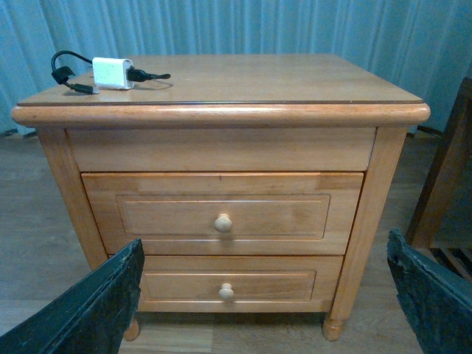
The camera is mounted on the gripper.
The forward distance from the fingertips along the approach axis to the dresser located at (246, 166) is 0.26 m.
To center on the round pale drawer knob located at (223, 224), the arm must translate left.
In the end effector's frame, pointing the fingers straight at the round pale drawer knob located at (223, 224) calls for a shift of 0.03 m left and 0.19 m down.
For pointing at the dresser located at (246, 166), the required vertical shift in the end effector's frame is down.
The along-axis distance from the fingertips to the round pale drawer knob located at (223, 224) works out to 0.24 m.
